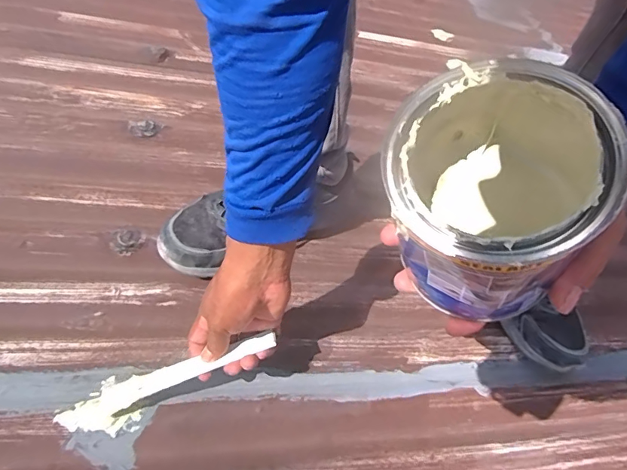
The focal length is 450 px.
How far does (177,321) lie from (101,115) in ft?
1.283

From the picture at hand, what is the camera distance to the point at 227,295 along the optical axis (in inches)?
15.64

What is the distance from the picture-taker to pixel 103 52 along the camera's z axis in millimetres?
829

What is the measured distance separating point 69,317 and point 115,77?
1.534 ft

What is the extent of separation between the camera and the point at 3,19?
2.647ft

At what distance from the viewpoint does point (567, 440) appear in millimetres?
555

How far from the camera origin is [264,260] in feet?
1.280

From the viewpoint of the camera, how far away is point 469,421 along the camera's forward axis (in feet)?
1.799

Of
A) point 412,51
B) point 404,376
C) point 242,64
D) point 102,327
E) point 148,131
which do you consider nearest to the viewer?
point 242,64

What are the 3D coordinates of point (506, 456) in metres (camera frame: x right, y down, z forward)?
(0.219, 0.252, 0.515)

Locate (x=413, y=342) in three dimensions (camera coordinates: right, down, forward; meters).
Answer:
(0.130, 0.140, 0.590)

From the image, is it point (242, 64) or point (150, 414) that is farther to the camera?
point (150, 414)

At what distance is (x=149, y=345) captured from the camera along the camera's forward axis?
0.503 m

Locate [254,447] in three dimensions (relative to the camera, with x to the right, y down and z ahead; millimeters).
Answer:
(-60, 216, 461)

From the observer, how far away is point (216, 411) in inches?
18.63

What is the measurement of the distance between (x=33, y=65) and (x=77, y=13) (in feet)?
0.670

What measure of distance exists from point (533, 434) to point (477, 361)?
10.5cm

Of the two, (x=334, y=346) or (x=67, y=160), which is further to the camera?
(x=67, y=160)

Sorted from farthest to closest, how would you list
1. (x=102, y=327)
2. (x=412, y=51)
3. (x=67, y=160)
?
(x=412, y=51), (x=67, y=160), (x=102, y=327)

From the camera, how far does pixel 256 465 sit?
1.481 feet

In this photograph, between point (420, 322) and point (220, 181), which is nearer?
point (420, 322)

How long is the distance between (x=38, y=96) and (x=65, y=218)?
26.0 centimetres

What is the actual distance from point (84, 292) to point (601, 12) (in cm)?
61.2
